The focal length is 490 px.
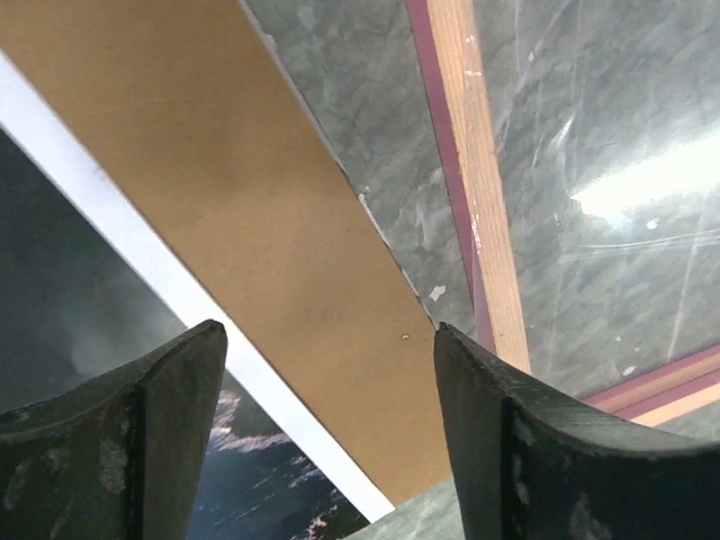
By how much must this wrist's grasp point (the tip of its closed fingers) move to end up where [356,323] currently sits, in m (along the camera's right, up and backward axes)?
(0.008, -0.006, -0.073)

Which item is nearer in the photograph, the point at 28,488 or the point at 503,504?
the point at 28,488

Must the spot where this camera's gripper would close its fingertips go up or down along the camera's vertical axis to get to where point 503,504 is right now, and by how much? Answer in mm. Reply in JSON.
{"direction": "down", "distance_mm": 22}

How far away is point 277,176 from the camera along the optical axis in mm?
182

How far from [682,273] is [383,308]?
166 mm

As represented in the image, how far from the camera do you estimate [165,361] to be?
104mm

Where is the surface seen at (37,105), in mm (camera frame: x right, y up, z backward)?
(-104, 53, -152)

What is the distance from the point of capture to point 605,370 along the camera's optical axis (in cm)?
28.1

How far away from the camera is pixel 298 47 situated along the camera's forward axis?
6.58 inches

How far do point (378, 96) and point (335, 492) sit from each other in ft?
0.686

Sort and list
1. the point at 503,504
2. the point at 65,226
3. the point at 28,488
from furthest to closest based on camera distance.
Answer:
the point at 65,226, the point at 503,504, the point at 28,488

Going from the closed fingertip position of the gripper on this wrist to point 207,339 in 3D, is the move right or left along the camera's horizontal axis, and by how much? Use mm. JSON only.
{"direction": "left", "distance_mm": 30}

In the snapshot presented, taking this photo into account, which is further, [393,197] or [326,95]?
[393,197]

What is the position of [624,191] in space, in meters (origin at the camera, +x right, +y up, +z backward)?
(0.122, 0.036, -0.226)

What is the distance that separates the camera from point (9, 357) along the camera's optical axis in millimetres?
191

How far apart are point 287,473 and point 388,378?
7.6 centimetres

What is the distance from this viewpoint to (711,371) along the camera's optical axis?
303mm

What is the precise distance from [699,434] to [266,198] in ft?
1.104

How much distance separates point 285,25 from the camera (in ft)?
0.534

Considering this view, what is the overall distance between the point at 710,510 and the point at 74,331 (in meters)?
0.209

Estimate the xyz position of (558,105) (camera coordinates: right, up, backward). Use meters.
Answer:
(0.081, 0.067, -0.199)

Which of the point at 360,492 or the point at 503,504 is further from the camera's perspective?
the point at 360,492

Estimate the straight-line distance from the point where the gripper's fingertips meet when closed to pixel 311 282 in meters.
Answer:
0.060

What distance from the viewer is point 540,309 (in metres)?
0.248

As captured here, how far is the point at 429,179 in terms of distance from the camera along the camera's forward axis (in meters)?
0.201

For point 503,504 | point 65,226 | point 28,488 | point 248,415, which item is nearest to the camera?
point 28,488

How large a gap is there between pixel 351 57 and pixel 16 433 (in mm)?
153
